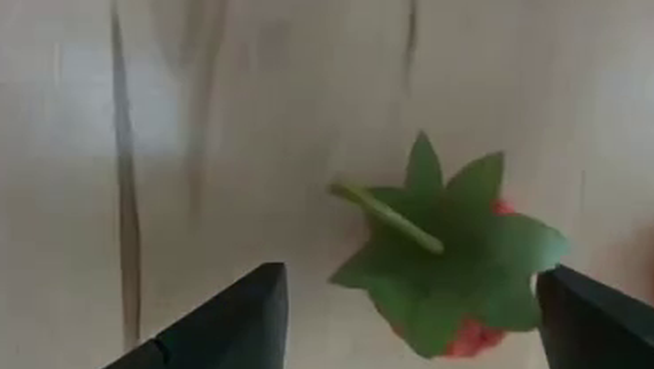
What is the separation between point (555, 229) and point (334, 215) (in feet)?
0.164

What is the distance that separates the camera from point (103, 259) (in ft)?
0.375

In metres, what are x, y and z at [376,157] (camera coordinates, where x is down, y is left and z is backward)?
(-0.005, -0.010, -0.116)

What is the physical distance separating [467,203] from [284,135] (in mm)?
39

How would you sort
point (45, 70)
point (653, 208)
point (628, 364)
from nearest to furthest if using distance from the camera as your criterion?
point (628, 364) → point (45, 70) → point (653, 208)

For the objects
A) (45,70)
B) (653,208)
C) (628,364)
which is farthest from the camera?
(653,208)

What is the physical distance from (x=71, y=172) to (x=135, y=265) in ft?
0.068

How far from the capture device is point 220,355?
0.230 ft

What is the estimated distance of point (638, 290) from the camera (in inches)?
5.14

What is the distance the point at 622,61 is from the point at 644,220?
0.122 feet

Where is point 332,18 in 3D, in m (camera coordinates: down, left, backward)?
(-0.031, -0.001, -0.111)

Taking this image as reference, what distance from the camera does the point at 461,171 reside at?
0.119 meters

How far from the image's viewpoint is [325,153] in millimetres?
115

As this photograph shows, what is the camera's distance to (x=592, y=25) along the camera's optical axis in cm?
11.9

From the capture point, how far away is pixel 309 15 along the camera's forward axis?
11.0 cm

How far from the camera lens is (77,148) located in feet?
0.362

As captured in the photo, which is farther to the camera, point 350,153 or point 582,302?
point 350,153

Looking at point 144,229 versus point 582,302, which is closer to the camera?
point 582,302

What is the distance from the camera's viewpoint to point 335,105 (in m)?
0.113

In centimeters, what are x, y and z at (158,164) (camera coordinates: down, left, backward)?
(-0.4, 3.1, -11.2)

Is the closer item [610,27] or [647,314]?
[647,314]

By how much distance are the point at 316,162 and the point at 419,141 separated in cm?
2.1
